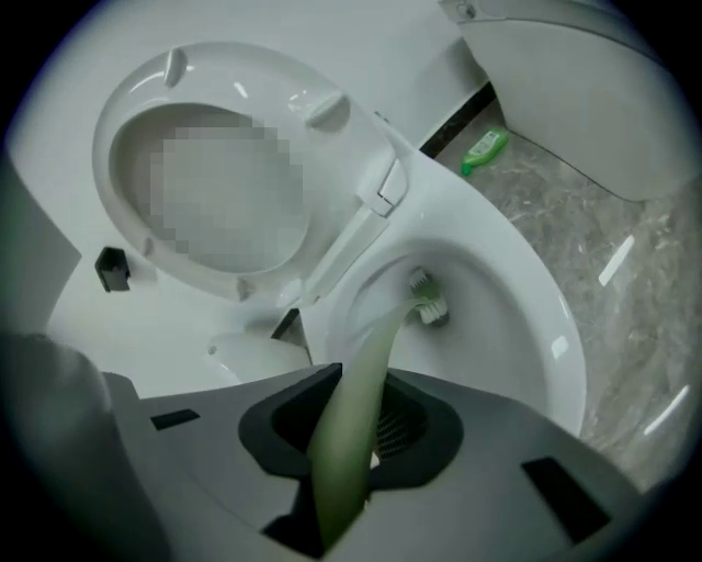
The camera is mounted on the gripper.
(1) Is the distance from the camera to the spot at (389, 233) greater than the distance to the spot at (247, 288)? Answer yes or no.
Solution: no
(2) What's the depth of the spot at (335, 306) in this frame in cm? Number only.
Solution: 29.0
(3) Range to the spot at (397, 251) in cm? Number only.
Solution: 23.0
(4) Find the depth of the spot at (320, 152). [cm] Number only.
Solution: 14.6
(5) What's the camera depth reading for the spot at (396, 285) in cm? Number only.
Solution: 34.3
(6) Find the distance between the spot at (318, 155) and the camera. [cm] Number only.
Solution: 14.7
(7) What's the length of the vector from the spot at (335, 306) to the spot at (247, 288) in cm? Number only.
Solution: 15.9
